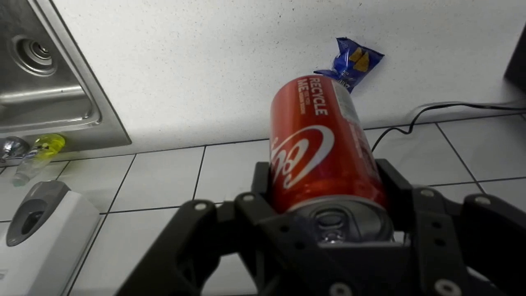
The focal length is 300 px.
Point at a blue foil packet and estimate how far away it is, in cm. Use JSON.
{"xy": [356, 60], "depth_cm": 58.2}
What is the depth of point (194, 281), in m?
0.102
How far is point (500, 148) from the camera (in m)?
0.662
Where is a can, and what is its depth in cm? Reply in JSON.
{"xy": [327, 188], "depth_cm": 11.8}
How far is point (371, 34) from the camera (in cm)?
60.9
